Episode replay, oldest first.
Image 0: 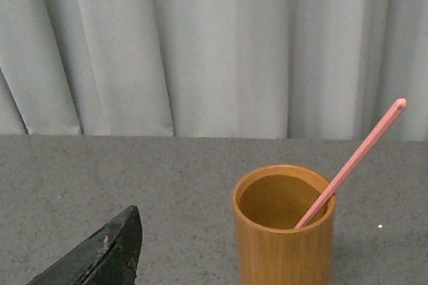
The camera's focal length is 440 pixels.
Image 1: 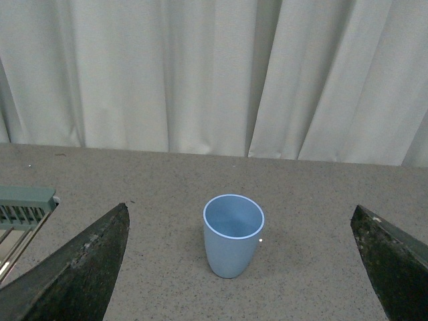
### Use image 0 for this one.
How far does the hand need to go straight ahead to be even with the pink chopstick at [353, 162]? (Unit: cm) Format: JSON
{"answer_cm": 18.8}

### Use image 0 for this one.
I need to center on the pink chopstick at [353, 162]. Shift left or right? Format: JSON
{"answer": "right"}

